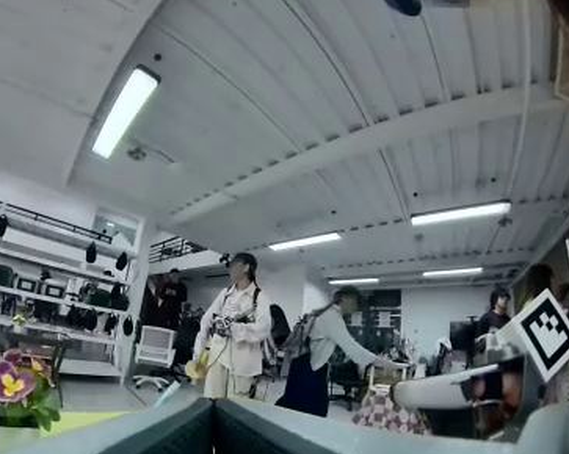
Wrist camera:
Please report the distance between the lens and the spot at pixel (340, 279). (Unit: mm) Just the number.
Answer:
5806
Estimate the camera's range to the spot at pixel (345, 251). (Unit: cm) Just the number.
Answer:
528.8
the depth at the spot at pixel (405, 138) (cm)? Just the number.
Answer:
227.0
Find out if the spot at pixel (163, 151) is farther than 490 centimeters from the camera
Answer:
Nope
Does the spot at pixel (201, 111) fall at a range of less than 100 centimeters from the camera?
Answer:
Nope
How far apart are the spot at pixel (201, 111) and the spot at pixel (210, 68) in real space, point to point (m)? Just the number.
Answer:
0.484
